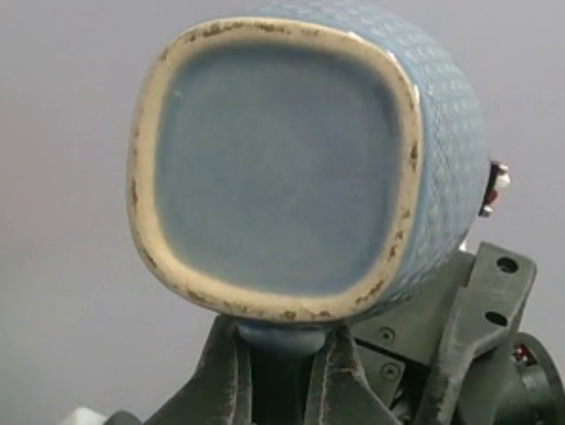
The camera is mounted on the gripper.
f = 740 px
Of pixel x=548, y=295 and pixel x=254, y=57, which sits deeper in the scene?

Pixel x=548, y=295

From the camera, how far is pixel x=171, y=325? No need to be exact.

About 737 millimeters

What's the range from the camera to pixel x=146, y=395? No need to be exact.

About 760 millimeters

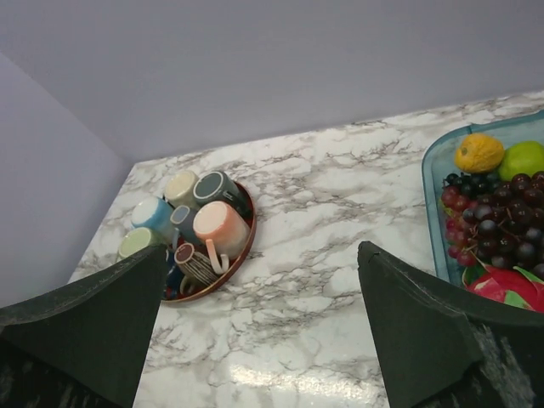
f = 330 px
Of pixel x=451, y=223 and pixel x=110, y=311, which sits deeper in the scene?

Pixel x=451, y=223

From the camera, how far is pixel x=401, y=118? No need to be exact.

About 691 millimeters

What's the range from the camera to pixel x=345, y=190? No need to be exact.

About 642 millimeters

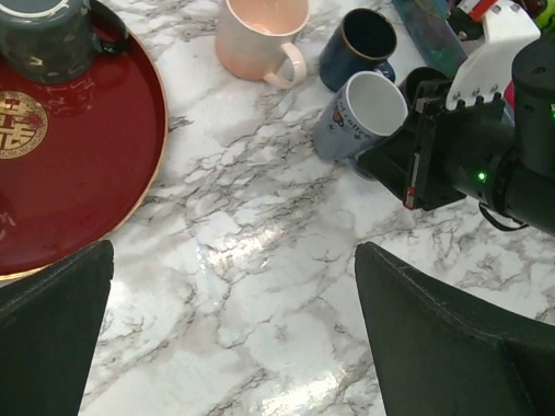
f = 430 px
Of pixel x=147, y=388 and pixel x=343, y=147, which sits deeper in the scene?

Pixel x=343, y=147

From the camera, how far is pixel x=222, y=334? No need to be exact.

About 402 millimeters

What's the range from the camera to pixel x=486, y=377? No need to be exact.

About 69 millimeters

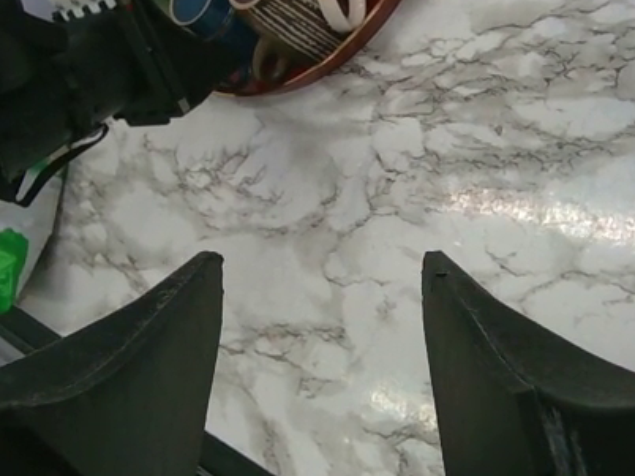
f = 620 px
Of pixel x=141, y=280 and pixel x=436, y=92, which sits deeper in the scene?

Pixel x=141, y=280

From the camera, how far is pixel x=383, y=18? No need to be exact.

About 447 millimeters

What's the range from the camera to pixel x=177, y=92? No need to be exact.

About 425 millimeters

